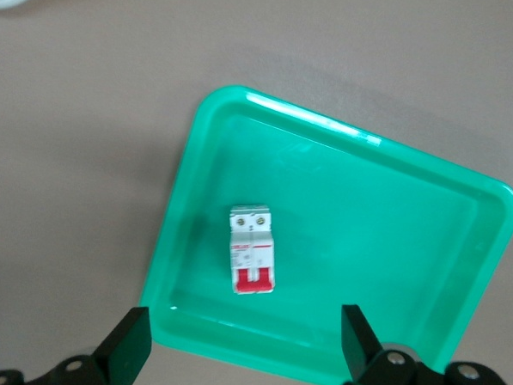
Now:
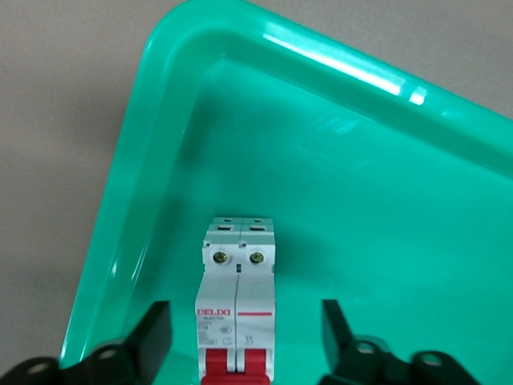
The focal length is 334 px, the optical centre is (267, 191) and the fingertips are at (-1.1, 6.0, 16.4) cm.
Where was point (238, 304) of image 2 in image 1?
[252, 242]
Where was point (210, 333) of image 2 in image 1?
[238, 260]
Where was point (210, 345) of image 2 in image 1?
[239, 266]
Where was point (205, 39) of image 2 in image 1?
[226, 106]
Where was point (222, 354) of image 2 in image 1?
[245, 271]
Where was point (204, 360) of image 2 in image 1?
[236, 275]
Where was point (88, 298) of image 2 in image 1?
[162, 252]
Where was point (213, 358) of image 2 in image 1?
[241, 274]
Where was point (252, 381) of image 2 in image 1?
[262, 285]
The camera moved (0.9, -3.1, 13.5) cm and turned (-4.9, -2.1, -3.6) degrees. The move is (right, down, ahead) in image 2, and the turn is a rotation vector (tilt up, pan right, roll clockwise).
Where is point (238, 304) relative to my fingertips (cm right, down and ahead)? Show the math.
Same point in image 1: (252, 242)
Lens distortion: small
Corrected for the turn = (252, 242) rotated by (4.9, 2.1, 3.6) degrees = (262, 212)
Shift in y = 212 - 304 = -92 px
Pixels from centre = 212 - 191 = 21 px
Depth = (focal length * move down - pixels from centre * move ahead) / shift = (334 * (-3.1) - 21 * 13.5) / (-92) = (-1035.4 - 283.5) / (-92) = -1318.9 / (-92) = 14.3 cm
Right of the camera = (x - centre x) * depth / focal length = (238 - 267) * 14.3 / 334 = -1.2 cm
Down from the camera = (y - centre y) * depth / focal length = (304 - 191) * 14.3 / 334 = 4.8 cm
Offset = (right, down, depth) - fingertips = (-1.2, 4.8, 14.3) - (-1.1, 6.0, 16.4) = (-0.1, -1.2, -2.1) cm
Is that point where the fingertips would close? maybe
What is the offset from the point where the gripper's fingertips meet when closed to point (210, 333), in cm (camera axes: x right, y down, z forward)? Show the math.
Same point in image 1: (238, 260)
Lens distortion: small
Corrected for the turn = (238, 260) rotated by (4.9, 2.1, 3.6) degrees = (247, 229)
Shift in y = 229 - 333 = -104 px
Pixels from centre = 229 - 191 = 38 px
Depth = (focal length * move down - pixels from centre * move ahead) / shift = (334 * (-3.1) - 38 * 13.5) / (-104) = (-1035.4 - 513) / (-104) = -1548.4 / (-104) = 14.9 cm
Right of the camera = (x - centre x) * depth / focal length = (210 - 267) * 14.9 / 334 = -2.5 cm
Down from the camera = (y - centre y) * depth / focal length = (333 - 191) * 14.9 / 334 = 6.3 cm
Offset = (right, down, depth) - fingertips = (-2.5, 6.3, 14.9) - (-1.1, 6.0, 16.4) = (-1.4, 0.3, -1.5) cm
Is that point where the fingertips would close? yes
